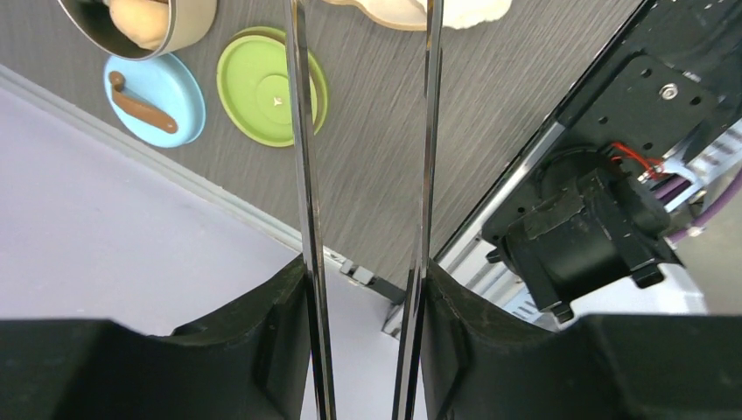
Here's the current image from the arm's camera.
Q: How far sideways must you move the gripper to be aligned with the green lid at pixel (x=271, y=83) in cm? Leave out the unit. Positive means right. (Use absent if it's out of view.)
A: -9.0
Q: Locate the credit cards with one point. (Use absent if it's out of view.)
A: absent
